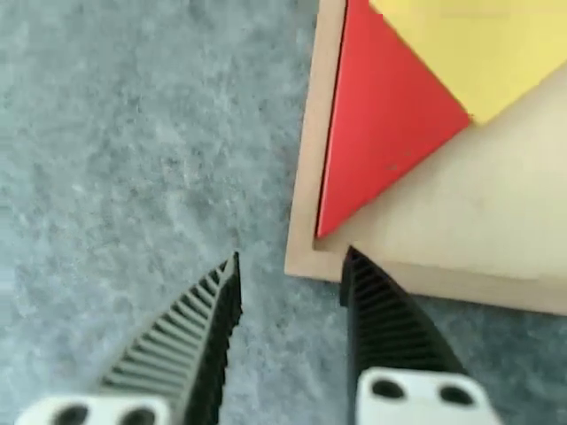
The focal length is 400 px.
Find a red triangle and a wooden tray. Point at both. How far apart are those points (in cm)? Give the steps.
Red triangle: at (394, 112), depth: about 14.4 cm
Wooden tray: at (471, 227), depth: about 14.6 cm
Difference across the image: about 5.0 cm
Depth difference = 14.6 - 14.4 = 0.2 cm
Total distance = sqrt(difference across the image^2 + depth difference^2) = sqrt(5.0^2 + 0.2^2) = 5.0 cm
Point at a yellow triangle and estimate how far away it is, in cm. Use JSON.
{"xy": [491, 49], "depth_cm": 14.1}
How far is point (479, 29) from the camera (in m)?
0.142
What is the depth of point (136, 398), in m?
0.072
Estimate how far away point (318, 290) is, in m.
0.156
